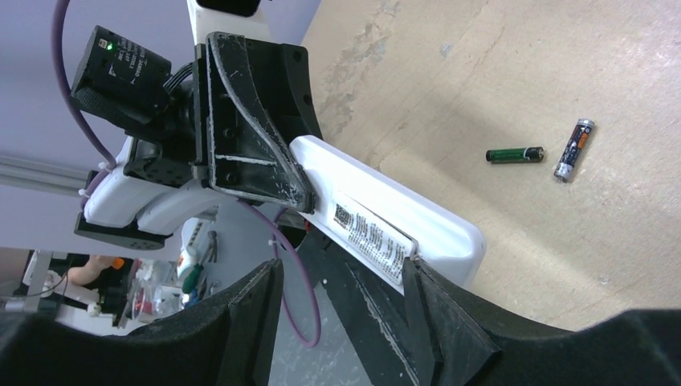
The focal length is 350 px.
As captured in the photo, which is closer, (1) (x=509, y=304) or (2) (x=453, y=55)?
(1) (x=509, y=304)

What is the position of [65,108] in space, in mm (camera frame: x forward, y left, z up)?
(555, 453, 143)

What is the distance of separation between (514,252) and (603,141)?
0.096 m

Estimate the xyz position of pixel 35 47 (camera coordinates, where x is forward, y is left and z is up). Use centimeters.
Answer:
(50.1, 45.2, 21.7)

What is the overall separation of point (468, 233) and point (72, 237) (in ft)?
3.003

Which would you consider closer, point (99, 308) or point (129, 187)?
point (129, 187)

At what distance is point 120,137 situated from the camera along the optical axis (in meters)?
0.622

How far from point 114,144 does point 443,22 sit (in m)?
0.591

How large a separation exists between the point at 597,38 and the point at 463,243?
215 millimetres

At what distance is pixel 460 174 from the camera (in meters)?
0.314

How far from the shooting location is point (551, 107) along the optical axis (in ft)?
0.865

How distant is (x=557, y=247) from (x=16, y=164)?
0.763 m

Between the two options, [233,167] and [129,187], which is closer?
[233,167]

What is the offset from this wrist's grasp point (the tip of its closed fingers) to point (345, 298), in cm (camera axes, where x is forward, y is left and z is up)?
(23.8, -0.1, -8.5)

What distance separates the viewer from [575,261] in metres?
0.231

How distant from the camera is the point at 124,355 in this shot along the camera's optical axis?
0.045 m

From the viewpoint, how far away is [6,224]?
27.56 inches

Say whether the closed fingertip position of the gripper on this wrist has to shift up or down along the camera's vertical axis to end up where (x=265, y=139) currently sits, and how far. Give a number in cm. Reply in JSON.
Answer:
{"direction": "up", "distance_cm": 6.0}

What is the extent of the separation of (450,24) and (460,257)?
11.94 inches

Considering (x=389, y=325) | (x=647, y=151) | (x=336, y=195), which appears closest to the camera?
(x=336, y=195)

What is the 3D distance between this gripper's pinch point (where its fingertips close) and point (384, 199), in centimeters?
3.7

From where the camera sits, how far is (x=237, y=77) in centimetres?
21.2

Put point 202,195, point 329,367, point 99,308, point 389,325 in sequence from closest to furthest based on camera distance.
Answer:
point 389,325
point 329,367
point 202,195
point 99,308

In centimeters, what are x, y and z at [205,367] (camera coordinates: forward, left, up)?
(6.5, 2.7, -3.2)

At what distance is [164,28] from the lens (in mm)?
557

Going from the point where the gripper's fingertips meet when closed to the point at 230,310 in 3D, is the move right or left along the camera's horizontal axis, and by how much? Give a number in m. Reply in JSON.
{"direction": "left", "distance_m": 0.026}

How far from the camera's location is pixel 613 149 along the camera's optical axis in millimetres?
227
